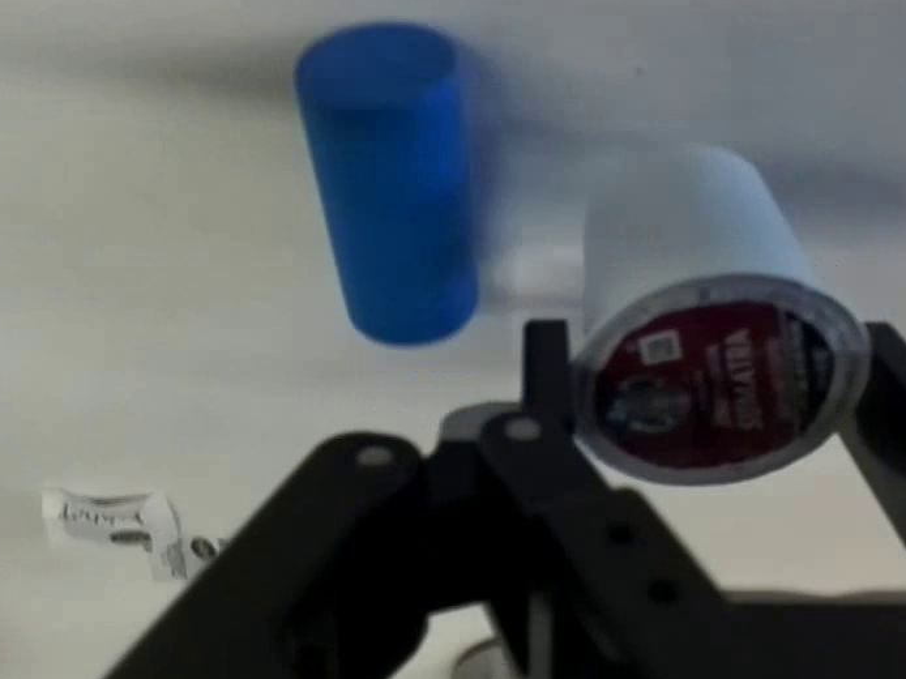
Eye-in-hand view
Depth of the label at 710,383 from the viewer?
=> Looks like 15.4 cm.
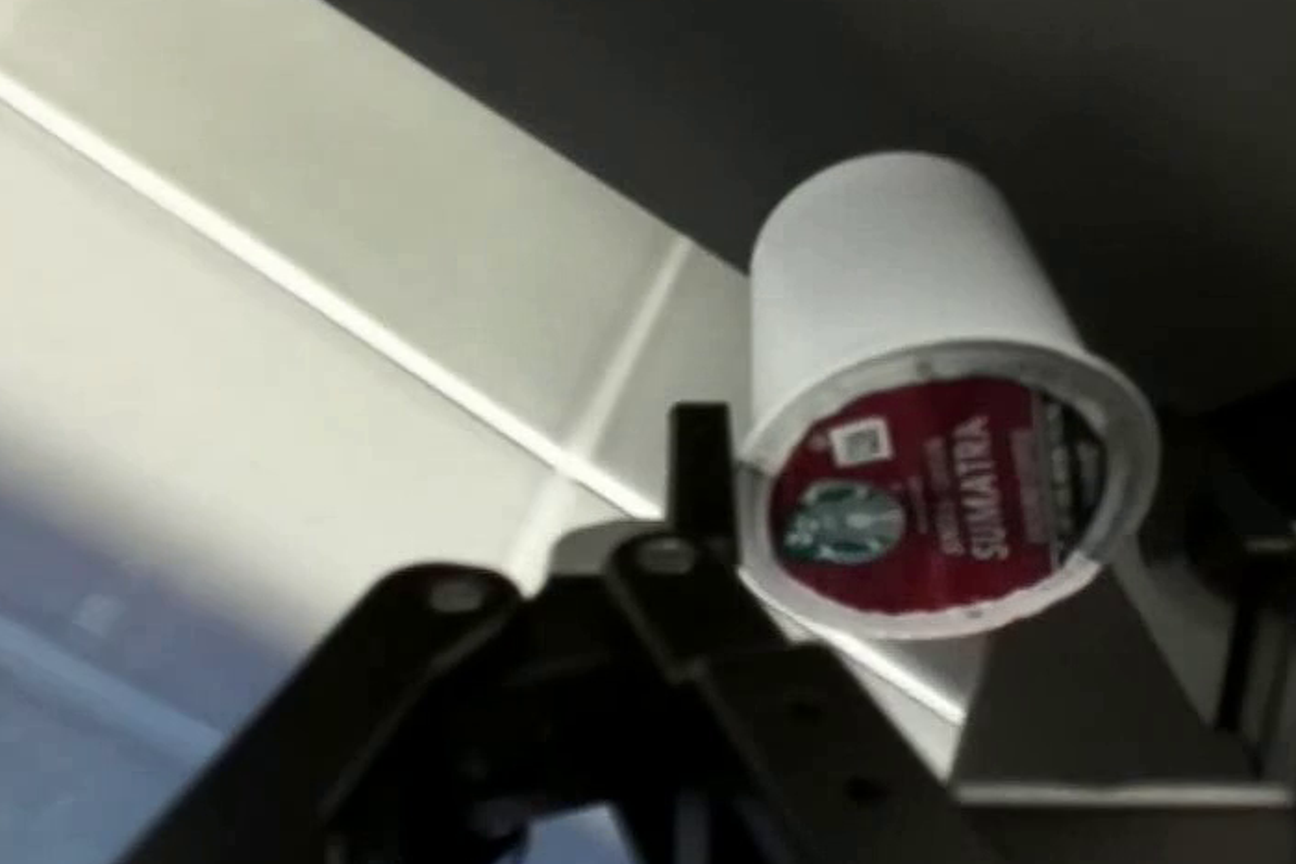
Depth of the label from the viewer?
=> Looks like 15.5 cm.
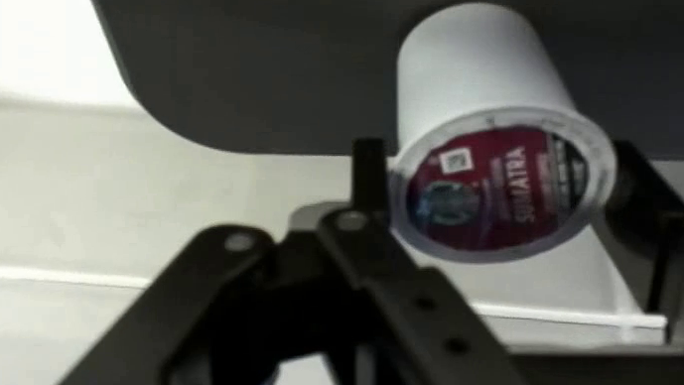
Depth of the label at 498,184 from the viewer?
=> Looks like 15.4 cm.
